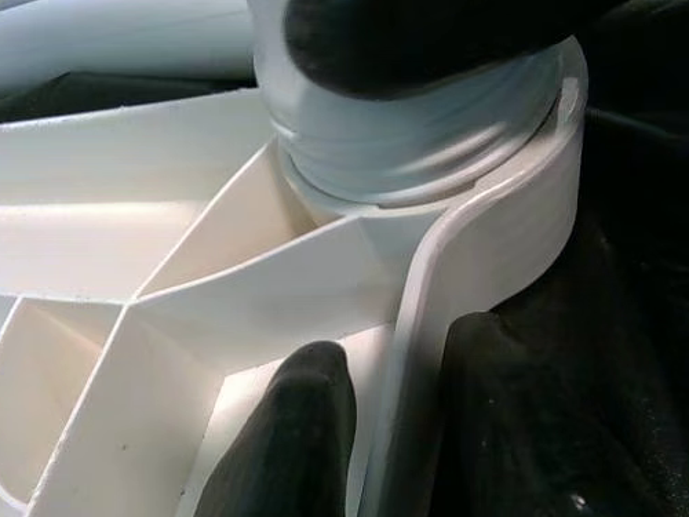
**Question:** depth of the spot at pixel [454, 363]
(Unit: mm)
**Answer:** Roughly 86 mm.

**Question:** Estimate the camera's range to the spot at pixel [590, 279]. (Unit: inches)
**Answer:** Estimated at 4.3 in.

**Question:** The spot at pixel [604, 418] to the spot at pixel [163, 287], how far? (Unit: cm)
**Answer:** My estimate is 9.4 cm.

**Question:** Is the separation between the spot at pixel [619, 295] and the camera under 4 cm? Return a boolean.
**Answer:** false

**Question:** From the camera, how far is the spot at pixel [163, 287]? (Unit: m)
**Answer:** 0.128 m or so.

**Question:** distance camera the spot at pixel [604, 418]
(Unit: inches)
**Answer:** It's about 3.6 in away.

